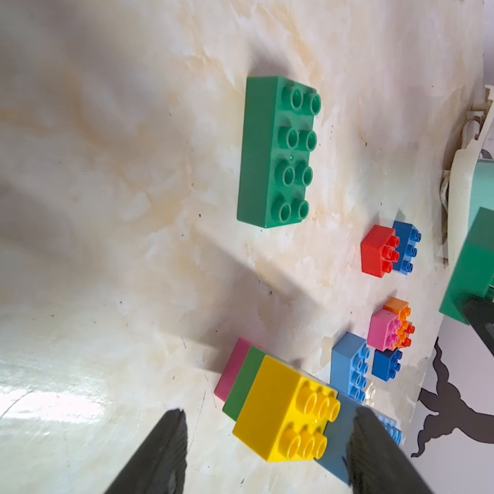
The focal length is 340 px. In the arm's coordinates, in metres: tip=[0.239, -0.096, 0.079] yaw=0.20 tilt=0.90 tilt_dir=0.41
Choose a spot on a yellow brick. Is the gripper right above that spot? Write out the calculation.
Yellow brick: at (289, 409)
Spot straight below the gripper: (133, 340)
Gap right in the image ≈ 0.029 m
Gap up in the image ≈ -0.021 m
Image right, in the arm's axes = (cos(yaw), sin(yaw)) = (cos(0.20), sin(0.20)) = (0.980, 0.199)
Image up, in the arm's axes = (-sin(yaw), cos(yaw)) = (-0.199, 0.980)
Move = gap right * image right + gap up * image up = 0.029 * (0.980, 0.199) + (-0.021) * (-0.199, 0.980) = (0.033, -0.015) m
Target = tip + move = (0.239, -0.096) + (0.033, -0.015) = (0.272, -0.111) m
Length of the move = sqrt(0.033^2 + (-0.015)^2) = 0.036 m
Lined up (within 0.02 m)? 0.036 >= 0.02, so no
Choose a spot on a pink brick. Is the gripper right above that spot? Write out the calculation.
Pink brick: at (384, 324)
Spot straight below the gripper: (133, 340)
Gap right in the image ≈ 0.262 m
Gap up in the image ≈ -0.110 m (measured parallel to the ground, though from here the point appears above the landing spot)
Image right, in the arm's axes = (cos(yaw), sin(yaw)) = (cos(0.20), sin(0.20)) = (0.980, 0.199)
Image up, in the arm's axes = (-sin(yaw), cos(yaw)) = (-0.199, 0.980)
Move = gap right * image right + gap up * image up = 0.262 * (0.980, 0.199) + (-0.110) * (-0.199, 0.980) = (0.279, -0.056) m
Target = tip + move = (0.239, -0.096) + (0.279, -0.056) = (0.518, -0.152) m
Length of the move = sqrt(0.279^2 + (-0.056)^2) = 0.285 m
Lined up (within 0.02 m)? 0.285 >= 0.02, so no
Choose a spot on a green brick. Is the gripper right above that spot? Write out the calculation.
Green brick: at (283, 104)
Spot straight below the gripper: (133, 340)
Gap right in the image ≈ 0.069 m
Gap up in the image ≈ 0.084 m
Image right, in the arm's axes = (cos(yaw), sin(yaw)) = (cos(0.20), sin(0.20)) = (0.980, 0.199)
Image up, in the arm's axes = (-sin(yaw), cos(yaw)) = (-0.199, 0.980)
Move = gap right * image right + gap up * image up = 0.069 * (0.980, 0.199) + 0.084 * (-0.199, 0.980) = (0.051, 0.096) m
Target = tip + move = (0.239, -0.096) + (0.051, 0.096) = (0.290, 0.000) m
Length of the move = sqrt(0.051^2 + 0.096^2) = 0.109 m
Lined up (within 0.02 m)? 0.109 >= 0.02, so no
